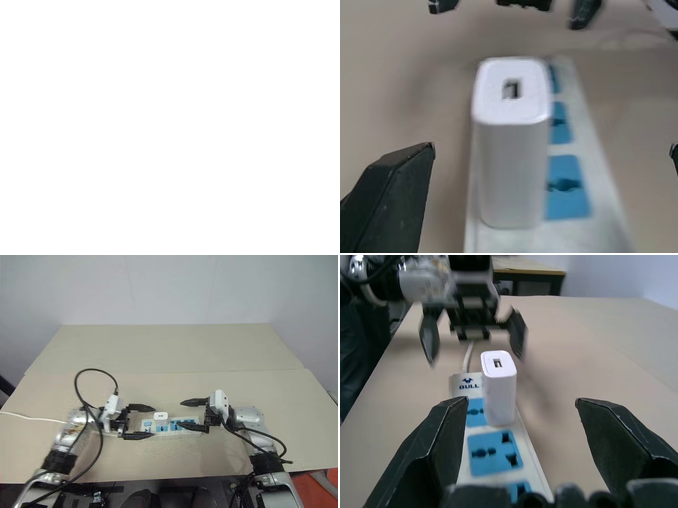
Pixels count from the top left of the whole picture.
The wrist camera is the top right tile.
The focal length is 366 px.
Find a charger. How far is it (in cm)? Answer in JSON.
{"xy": [511, 142], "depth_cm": 11.5}
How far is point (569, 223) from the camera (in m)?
0.140
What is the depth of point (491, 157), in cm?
11.8
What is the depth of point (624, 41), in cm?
31.5
